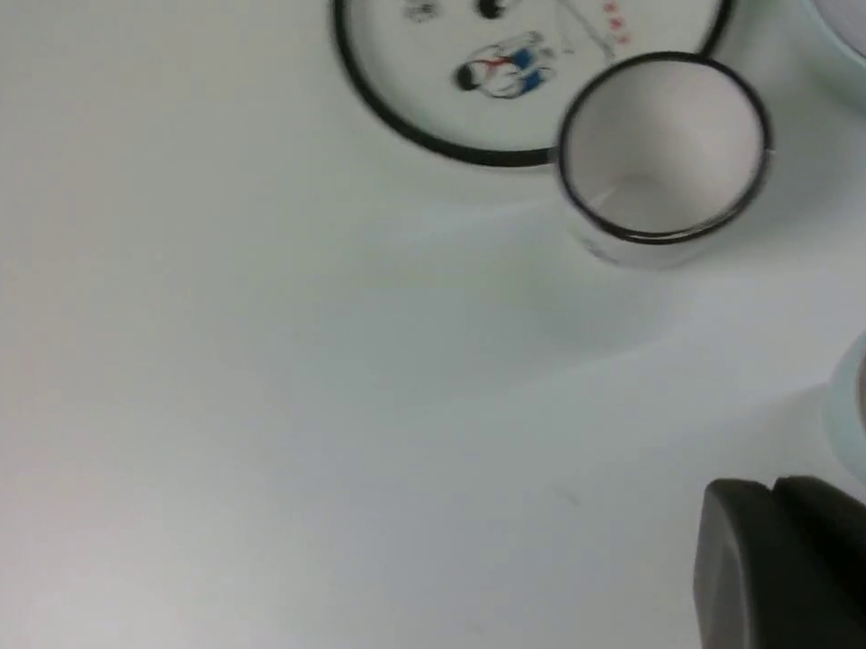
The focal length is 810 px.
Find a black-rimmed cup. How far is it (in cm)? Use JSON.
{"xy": [665, 132], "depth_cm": 33.2}
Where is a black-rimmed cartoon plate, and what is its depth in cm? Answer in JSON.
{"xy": [469, 68], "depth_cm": 40.2}
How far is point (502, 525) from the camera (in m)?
0.347
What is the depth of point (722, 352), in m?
0.357
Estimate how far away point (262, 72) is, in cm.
42.0
